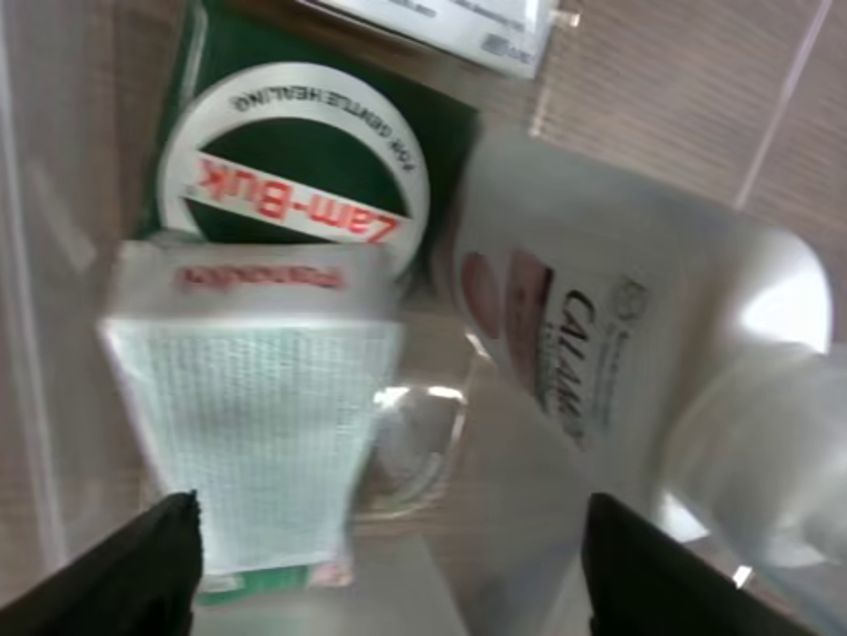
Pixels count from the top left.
The container at x=775, y=105 sits 190 mm from the gripper's fingertips.
